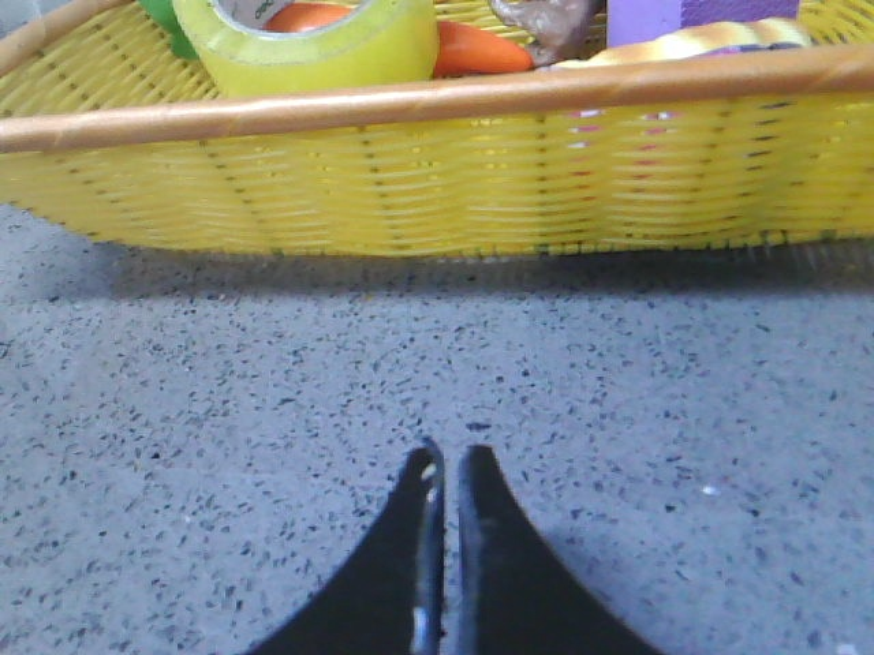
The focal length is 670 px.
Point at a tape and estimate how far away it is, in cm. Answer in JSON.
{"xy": [321, 41], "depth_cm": 26.7}
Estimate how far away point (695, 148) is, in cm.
16.6
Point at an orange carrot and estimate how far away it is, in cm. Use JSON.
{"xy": [471, 52], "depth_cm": 32.8}
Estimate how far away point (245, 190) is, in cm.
19.7
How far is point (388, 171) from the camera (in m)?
0.183
